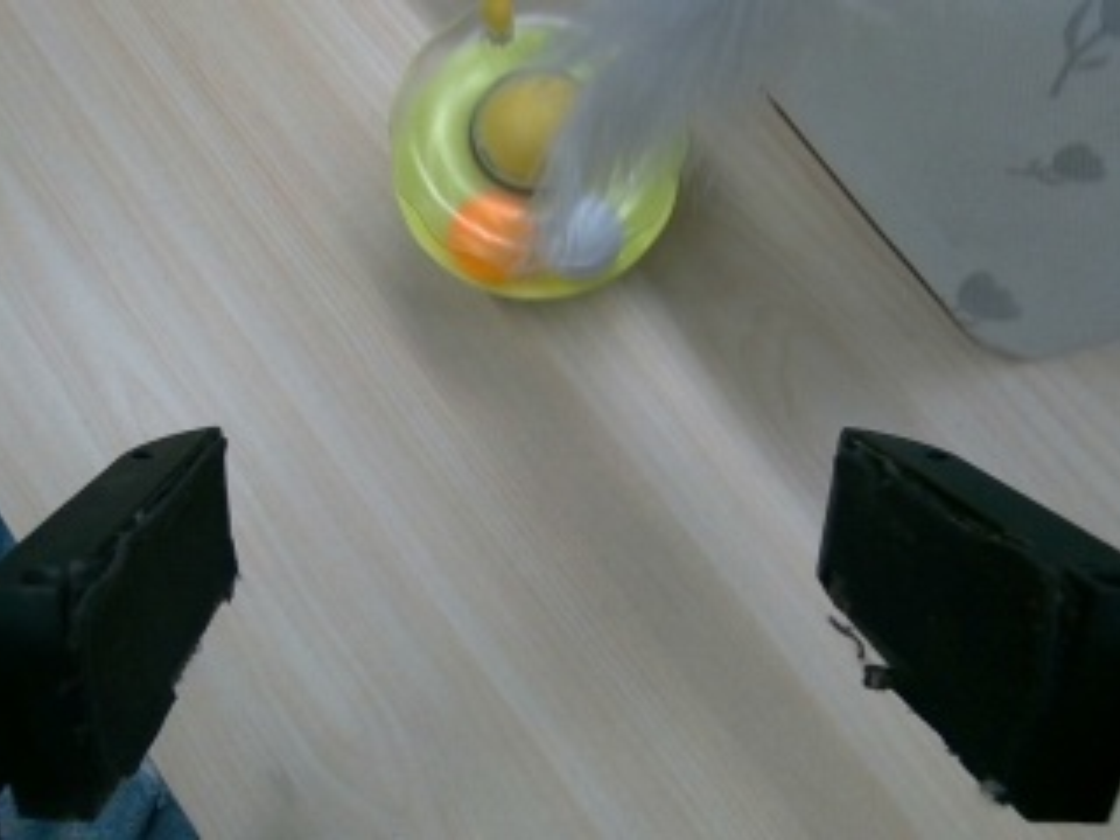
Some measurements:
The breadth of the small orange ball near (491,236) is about 2.3 cm.
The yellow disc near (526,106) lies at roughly 21.0 cm from the camera.
